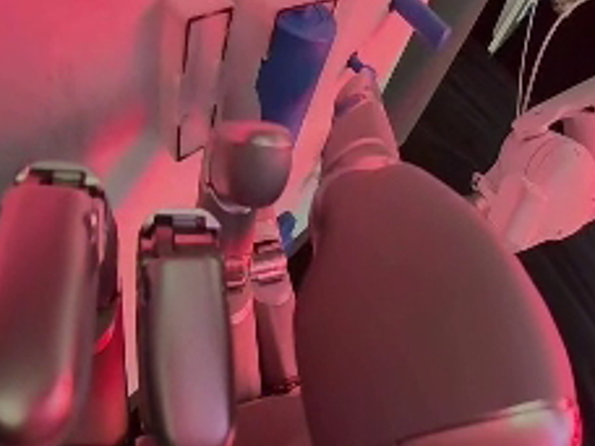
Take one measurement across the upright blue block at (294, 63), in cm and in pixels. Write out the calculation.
Actual size ≈ 2.3 cm
Edge pixels: (266, 54), (321, 72)
Size in the image = √((321 - 266)² + (72 - 54)²) = 58 px
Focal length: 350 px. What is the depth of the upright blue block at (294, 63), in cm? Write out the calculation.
Distance = focal length · actual size / size in the image = 350 · 2.3 / 58 = 13.9 cm
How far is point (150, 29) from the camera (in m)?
0.10
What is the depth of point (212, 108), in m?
0.14
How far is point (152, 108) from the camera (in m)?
0.13
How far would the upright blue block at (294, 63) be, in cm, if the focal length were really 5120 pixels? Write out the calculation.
Distance = focal length · actual size / size in the image = 5120 · 2.3 / 58 = 203.0 cm
